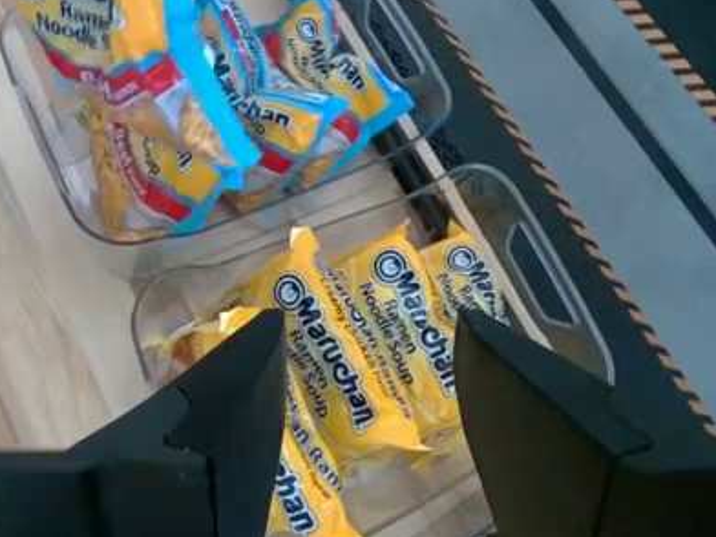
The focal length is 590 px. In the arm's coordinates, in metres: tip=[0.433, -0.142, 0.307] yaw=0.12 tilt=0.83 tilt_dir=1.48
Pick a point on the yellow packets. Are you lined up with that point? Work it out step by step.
Yellow packets: at (357, 358)
Where the gripper would land if it went straight down: (231, 468)
Error right in the image ~ 0.057 m
Error up in the image ~ 0.050 m
Image right, in the arm's axes = (cos(yaw), sin(yaw)) = (cos(0.12), sin(0.12)) = (0.993, 0.120)
Image up, in the arm's axes = (-sin(yaw), cos(yaw)) = (-0.120, 0.993)
Move = error right * image right + error up * image up = 0.057 * (0.993, 0.120) + 0.050 * (-0.120, 0.993) = (0.051, 0.056) m
Target = tip + move = (0.433, -0.142) + (0.051, 0.056) = (0.484, -0.086) m
Length of the move = sqrt(0.051**2 + 0.056**2) = 0.076 m
Lined up (within 0.02 m)? 0.076 >= 0.02, so no
